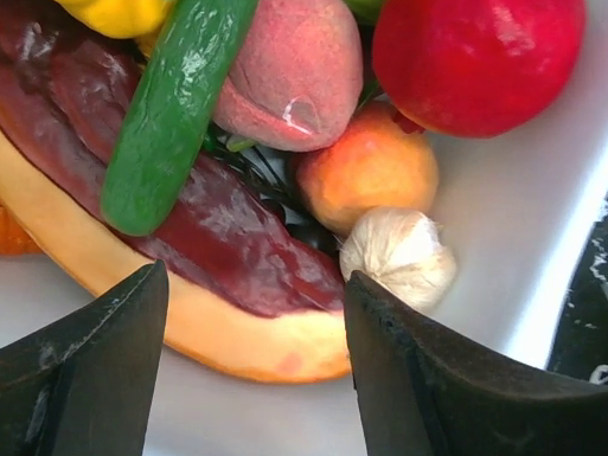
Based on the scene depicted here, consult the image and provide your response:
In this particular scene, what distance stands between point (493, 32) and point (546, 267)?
0.08 metres

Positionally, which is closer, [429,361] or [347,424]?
[429,361]

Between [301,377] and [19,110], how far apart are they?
0.17 m

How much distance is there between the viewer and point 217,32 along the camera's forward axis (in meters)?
0.18

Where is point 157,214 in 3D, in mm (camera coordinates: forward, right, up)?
(194, -57, 5)

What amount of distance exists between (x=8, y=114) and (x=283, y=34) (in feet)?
0.38

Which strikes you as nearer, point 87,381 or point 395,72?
point 87,381

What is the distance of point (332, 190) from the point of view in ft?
0.77

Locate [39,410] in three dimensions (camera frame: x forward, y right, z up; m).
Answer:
(0.065, -0.035, -0.024)

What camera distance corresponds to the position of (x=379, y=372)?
0.10 meters

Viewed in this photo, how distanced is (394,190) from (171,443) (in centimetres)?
13.9

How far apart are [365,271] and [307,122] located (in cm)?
6.6

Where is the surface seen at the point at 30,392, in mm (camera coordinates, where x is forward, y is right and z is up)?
(63, -35, -21)

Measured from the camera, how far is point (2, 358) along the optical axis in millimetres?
79

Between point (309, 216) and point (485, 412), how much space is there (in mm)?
205

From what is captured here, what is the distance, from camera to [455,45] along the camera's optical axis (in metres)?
0.17

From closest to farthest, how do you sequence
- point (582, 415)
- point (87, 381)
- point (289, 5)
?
point (582, 415) < point (87, 381) < point (289, 5)

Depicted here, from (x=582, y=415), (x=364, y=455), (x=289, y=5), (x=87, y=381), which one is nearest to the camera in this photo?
(x=582, y=415)

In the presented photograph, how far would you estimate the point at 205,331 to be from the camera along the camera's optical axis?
0.22 metres

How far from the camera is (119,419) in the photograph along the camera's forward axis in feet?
0.33

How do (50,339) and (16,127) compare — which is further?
(16,127)

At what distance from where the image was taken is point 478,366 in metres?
0.08

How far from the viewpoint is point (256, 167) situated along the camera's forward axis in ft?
0.91
